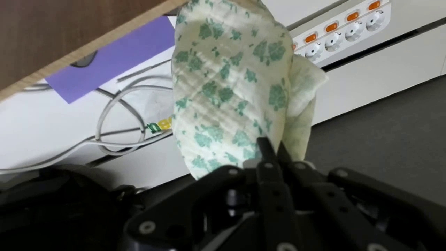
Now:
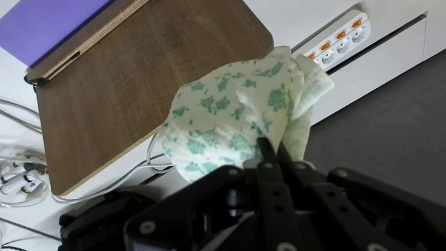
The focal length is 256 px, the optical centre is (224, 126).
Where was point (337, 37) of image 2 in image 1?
[348, 19]
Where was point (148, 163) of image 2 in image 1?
[98, 139]
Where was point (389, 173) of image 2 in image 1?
hidden
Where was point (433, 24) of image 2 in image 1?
out of view
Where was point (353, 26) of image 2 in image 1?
[370, 8]
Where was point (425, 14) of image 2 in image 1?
out of view
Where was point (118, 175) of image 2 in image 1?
[59, 149]
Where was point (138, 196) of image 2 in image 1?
[82, 178]
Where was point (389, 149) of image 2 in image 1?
[387, 170]
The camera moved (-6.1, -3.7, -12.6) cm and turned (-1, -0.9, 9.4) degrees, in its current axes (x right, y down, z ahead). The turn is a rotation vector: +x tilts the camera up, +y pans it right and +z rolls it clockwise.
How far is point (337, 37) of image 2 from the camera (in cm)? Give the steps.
Match in image 1: (348, 19)
Lens distortion: small
Corrected for the turn = (348, 19) rotated by (1, 0.9, -9.4) degrees = (334, -7)
Disparity in y = -7 - 37 = -44 px
Pixels from centre = -7 - 126 = -133 px
Depth = (focal length * move down - pixels from centre * move ahead) / disparity = (256 * (-3.7) - (-133) * (-12.6)) / (-44) = (-947.2 - 1675.8) / (-44) = -2623 / (-44) = 59.6 cm
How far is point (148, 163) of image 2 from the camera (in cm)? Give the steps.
Match in image 1: (98, 139)
Lens distortion: small
Corrected for the turn = (98, 139) rotated by (1, 0.9, -9.4) degrees = (107, 154)
Disparity in x = 107 - 148 = -41 px
Pixels from centre = 107 - 224 = -117 px
Depth = (focal length * move right - pixels from centre * move ahead) / disparity = (256 * (-6.1) - (-117) * (-12.6)) / (-41) = (-1561.6 - 1474.2) / (-41) = -3035.8 / (-41) = 74.0 cm
